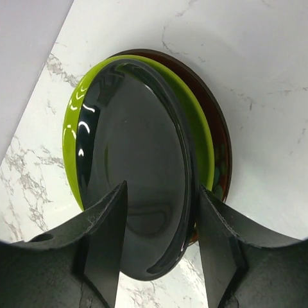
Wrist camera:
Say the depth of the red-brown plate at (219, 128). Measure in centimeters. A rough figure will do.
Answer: 15 centimeters.
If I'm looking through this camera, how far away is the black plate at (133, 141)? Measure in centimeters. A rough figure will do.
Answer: 18 centimeters.
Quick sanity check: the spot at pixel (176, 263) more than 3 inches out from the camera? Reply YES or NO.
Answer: YES.
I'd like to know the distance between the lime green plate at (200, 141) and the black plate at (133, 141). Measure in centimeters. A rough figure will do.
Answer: 5 centimeters.
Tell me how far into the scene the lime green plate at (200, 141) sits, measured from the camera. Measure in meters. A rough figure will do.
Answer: 0.15 meters.
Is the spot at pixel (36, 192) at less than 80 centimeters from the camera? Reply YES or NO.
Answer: YES.
